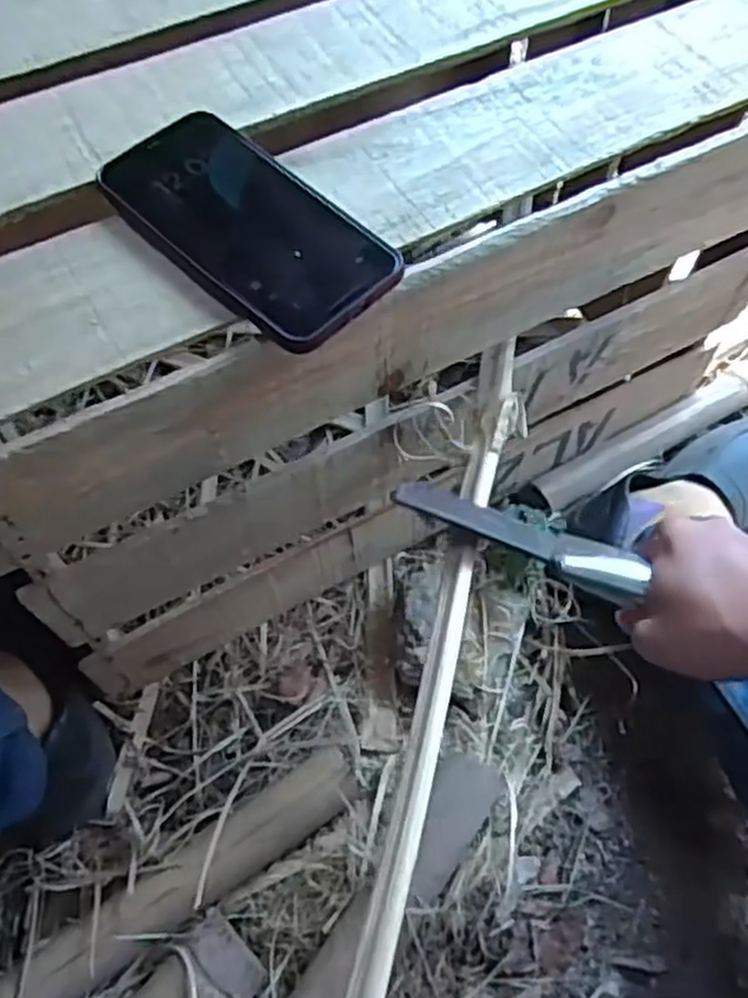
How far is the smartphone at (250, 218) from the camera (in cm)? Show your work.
Edge pixels: (134, 145), (360, 315)
Real size across the view ≈ 14.4 cm
Size in the image = √((360 - 134)² + (315 - 145)²) = 283 px
Focal length ≈ 800 px
Depth = focal length · real size / size in the image = 800 · 14.4 / 283 = 40.7 cm
